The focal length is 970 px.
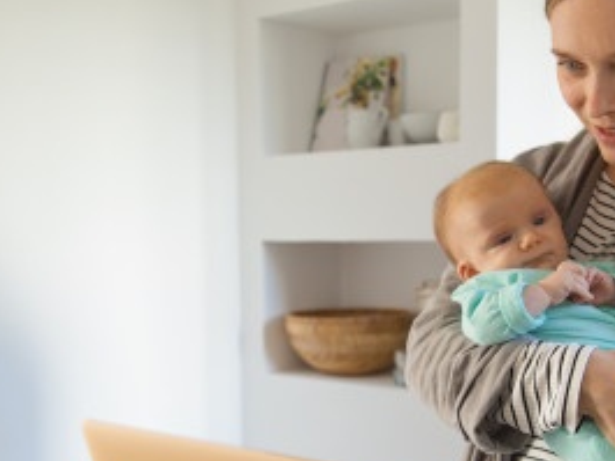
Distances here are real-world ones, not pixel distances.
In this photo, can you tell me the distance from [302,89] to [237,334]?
2.26 ft

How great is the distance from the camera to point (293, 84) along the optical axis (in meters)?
2.65

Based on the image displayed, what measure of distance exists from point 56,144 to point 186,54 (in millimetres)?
476

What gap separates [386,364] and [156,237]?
660 millimetres

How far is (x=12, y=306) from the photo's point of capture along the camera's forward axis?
2019 mm

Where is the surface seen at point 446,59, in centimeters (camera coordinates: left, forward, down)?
(-36, 251, -44)

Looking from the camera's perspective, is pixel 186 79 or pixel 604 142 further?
pixel 186 79

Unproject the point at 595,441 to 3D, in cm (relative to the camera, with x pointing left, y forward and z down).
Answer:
(-29, 95, 21)

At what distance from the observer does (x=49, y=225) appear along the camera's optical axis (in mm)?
2092

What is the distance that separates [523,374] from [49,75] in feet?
4.68

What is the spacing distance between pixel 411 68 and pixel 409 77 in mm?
25

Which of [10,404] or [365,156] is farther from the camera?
[365,156]

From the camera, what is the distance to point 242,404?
8.45 feet

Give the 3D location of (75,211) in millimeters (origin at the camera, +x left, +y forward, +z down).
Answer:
(497, 2146, -37)

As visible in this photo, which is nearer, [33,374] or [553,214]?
[553,214]

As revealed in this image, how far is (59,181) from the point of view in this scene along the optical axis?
211 centimetres

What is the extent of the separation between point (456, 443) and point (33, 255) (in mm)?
1000

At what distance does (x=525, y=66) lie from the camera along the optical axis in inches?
86.3

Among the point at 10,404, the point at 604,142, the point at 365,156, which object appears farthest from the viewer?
the point at 365,156

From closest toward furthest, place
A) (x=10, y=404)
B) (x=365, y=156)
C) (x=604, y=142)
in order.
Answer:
(x=604, y=142) < (x=10, y=404) < (x=365, y=156)

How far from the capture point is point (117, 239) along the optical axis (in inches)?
88.1

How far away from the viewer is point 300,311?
263 centimetres

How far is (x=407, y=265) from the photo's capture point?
103 inches
